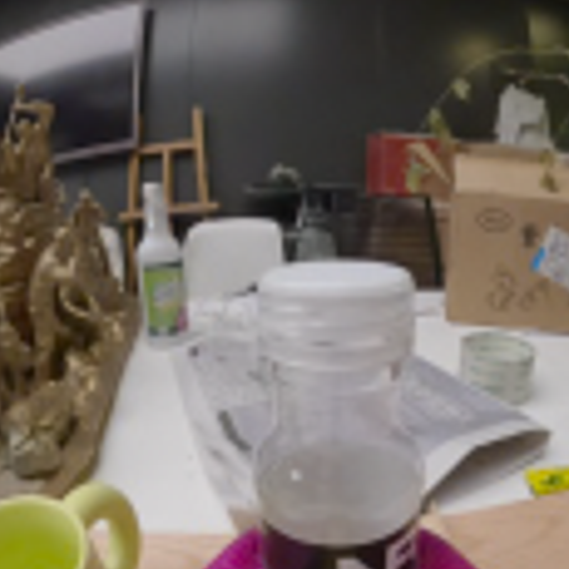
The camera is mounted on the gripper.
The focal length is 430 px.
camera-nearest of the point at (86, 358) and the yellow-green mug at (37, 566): the yellow-green mug at (37, 566)
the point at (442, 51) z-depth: 213.5 cm
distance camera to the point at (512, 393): 39.2 cm
